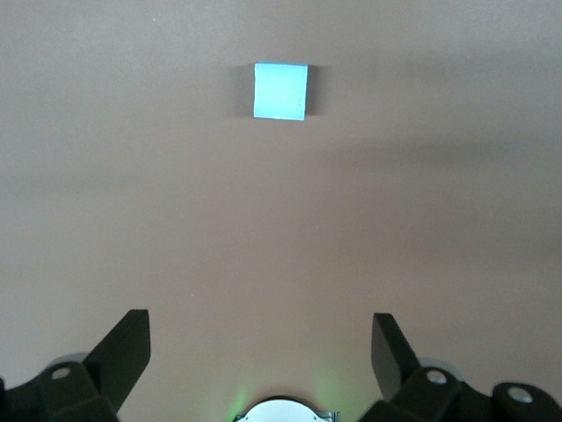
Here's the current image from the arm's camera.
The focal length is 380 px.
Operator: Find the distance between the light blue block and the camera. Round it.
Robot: About 42 centimetres
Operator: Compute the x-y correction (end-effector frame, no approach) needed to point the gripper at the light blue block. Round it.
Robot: Right: 0 centimetres, up: 16 centimetres
